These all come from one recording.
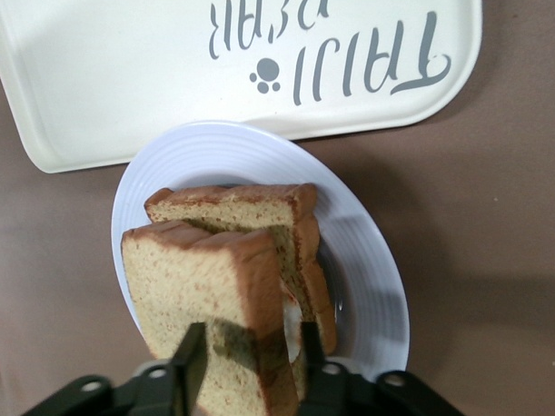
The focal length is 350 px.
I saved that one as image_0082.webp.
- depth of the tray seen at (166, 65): 23.5 centimetres
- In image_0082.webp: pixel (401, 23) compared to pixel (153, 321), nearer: pixel (401, 23)
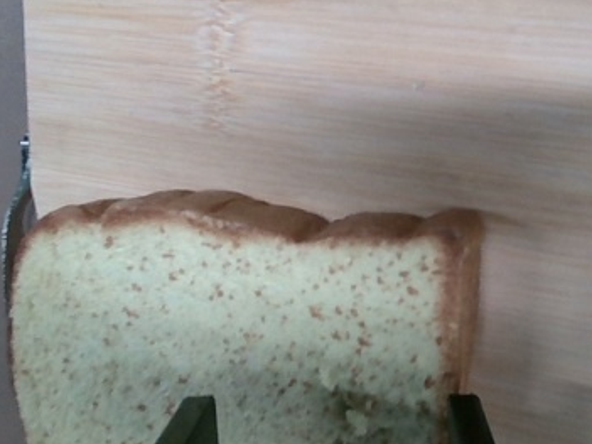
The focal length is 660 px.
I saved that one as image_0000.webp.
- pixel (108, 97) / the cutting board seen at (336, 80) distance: 7.3 centimetres
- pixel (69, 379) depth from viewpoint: 21.1 centimetres
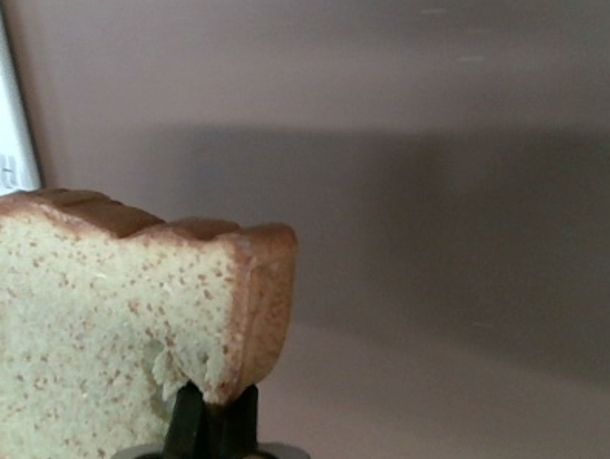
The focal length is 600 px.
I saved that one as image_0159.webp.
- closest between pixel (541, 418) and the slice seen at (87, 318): the slice seen at (87, 318)
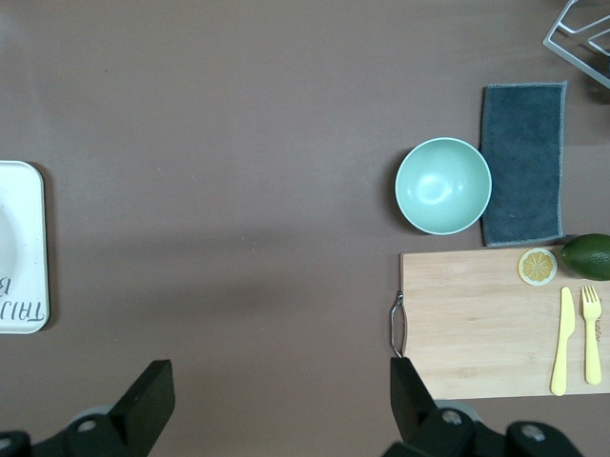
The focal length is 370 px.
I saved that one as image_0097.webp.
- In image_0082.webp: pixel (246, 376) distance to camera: 15.6 centimetres
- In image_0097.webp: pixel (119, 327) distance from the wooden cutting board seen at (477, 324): 55.7 centimetres
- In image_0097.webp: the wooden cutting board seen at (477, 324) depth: 56.5 centimetres
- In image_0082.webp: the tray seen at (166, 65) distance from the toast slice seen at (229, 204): 11.7 centimetres
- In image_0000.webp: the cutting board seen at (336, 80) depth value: 16.9 centimetres
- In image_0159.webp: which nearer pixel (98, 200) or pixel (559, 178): pixel (98, 200)
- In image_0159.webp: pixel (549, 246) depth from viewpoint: 26.2 centimetres
